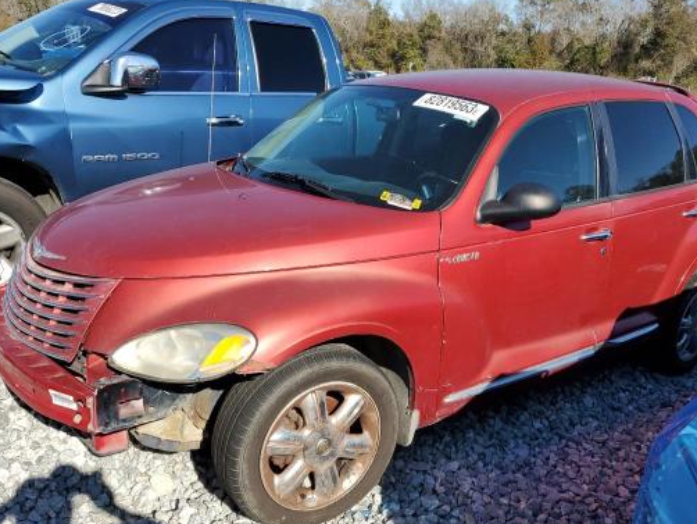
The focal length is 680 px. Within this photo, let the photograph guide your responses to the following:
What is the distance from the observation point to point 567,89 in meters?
3.50

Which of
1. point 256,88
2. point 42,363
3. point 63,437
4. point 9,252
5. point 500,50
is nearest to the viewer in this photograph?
point 42,363

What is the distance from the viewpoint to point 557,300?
3345mm

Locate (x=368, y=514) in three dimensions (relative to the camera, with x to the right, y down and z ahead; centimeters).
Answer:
(9, 109, 290)

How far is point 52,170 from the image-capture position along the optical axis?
435cm

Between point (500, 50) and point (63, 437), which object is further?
point (500, 50)

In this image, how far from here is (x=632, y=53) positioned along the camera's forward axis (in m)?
28.7

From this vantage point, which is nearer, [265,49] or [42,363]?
[42,363]

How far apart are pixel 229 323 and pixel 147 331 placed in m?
0.28

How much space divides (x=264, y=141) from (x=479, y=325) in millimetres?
1694

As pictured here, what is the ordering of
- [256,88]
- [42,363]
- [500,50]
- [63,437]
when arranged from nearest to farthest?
[42,363] → [63,437] → [256,88] → [500,50]

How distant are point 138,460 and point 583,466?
7.11 ft

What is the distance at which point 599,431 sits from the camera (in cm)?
373

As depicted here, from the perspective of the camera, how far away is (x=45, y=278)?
8.86ft

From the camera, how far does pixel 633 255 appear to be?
3.66 meters

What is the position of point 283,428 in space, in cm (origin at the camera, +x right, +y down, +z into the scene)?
(-25, 64, 262)

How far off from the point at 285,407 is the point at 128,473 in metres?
0.95

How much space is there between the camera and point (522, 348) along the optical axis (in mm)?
3288

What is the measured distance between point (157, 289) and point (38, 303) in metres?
0.57

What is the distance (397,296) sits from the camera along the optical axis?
2.70 metres

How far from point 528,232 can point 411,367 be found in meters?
0.86

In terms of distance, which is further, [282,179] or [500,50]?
[500,50]

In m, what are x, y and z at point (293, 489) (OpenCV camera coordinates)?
(-0.22, 0.90, 2.70)
